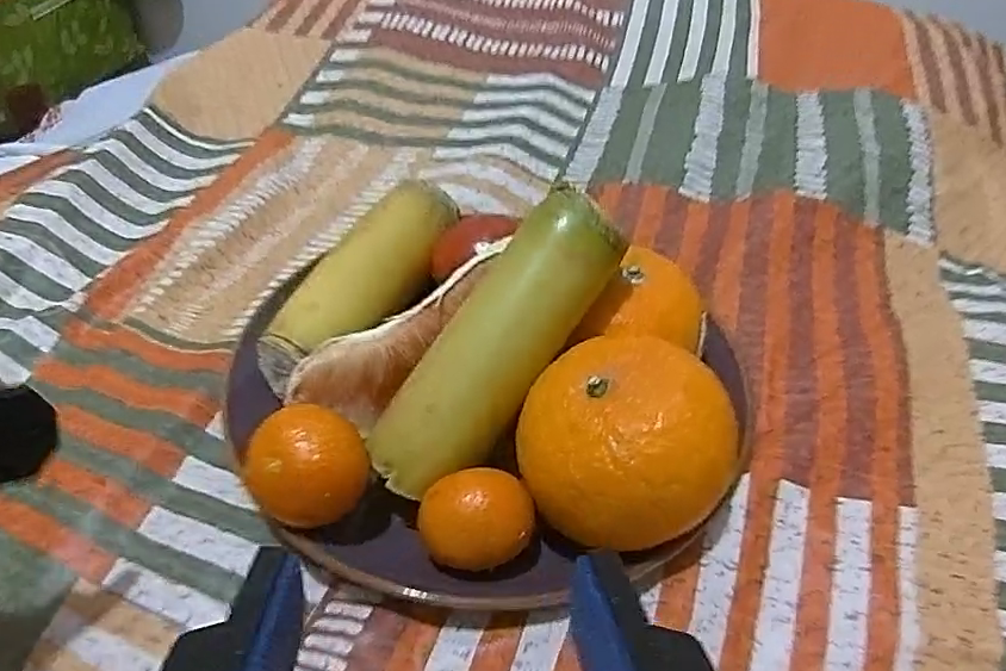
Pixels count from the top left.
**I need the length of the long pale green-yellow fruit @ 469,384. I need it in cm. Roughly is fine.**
11 cm.

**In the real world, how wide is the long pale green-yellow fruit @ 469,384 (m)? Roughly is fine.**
About 0.03 m, judging by the image.

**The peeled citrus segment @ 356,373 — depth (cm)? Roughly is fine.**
It's roughly 24 cm from the lens.

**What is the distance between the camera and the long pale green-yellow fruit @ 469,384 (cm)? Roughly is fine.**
22 cm, roughly.

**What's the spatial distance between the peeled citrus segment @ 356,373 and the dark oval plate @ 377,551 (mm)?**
The distance is about 58 mm.

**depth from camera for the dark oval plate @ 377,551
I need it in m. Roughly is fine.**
The depth is 0.23 m.

